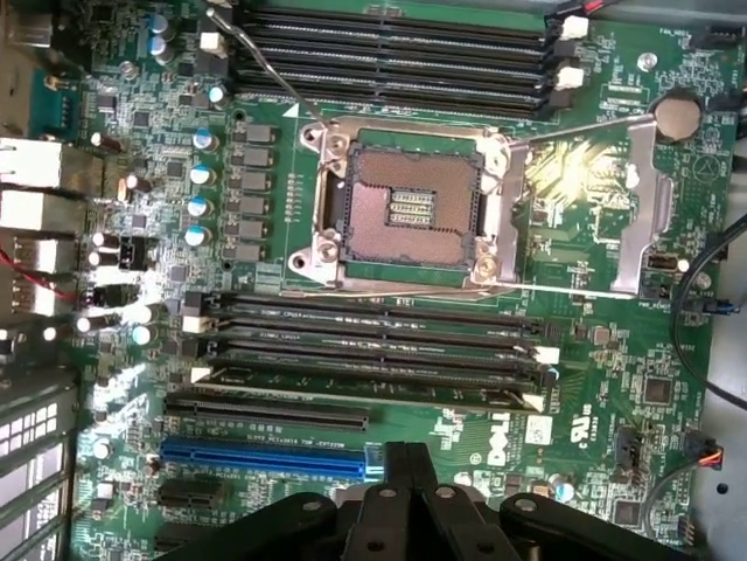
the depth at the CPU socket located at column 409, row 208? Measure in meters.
0.205m
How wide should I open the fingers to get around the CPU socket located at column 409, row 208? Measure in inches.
2.3in
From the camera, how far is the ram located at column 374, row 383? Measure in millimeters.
196mm
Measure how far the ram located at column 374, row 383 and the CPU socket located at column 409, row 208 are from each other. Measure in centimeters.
7.8cm
